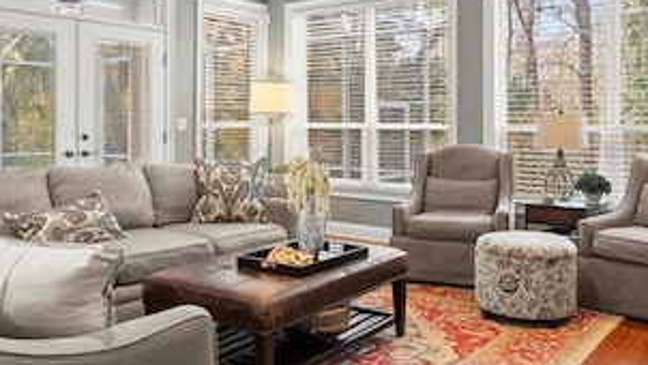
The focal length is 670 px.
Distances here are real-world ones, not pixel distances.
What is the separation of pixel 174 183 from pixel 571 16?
3.29 m

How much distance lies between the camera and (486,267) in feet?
13.1

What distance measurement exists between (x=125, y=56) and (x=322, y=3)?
6.65 ft

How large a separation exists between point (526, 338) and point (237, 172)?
2.08 metres

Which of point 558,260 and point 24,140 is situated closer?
point 558,260

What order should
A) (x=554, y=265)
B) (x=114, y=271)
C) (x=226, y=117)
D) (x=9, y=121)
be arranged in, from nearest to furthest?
(x=114, y=271) < (x=554, y=265) < (x=9, y=121) < (x=226, y=117)

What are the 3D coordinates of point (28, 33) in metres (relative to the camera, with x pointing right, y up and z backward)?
(-2.23, 1.13, -4.94)

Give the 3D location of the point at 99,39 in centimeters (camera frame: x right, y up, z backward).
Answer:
(-186, 119, -543)

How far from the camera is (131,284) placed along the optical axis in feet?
11.5

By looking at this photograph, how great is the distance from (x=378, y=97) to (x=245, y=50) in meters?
1.49

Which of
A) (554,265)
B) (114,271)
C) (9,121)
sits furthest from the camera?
(9,121)

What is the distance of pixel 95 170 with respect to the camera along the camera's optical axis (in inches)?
164

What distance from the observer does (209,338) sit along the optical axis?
5.70 ft

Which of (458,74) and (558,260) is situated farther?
(458,74)

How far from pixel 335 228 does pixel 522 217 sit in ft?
6.22

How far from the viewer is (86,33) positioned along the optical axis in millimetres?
5333

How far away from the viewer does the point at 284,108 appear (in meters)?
6.29

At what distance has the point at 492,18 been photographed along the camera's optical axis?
5508 mm

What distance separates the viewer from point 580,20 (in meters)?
5.17

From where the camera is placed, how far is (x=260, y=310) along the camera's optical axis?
2.68 metres

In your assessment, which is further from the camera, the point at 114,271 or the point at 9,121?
the point at 9,121

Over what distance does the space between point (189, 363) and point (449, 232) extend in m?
3.20

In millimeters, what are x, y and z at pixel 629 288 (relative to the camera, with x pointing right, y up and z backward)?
(1742, -593, -3969)
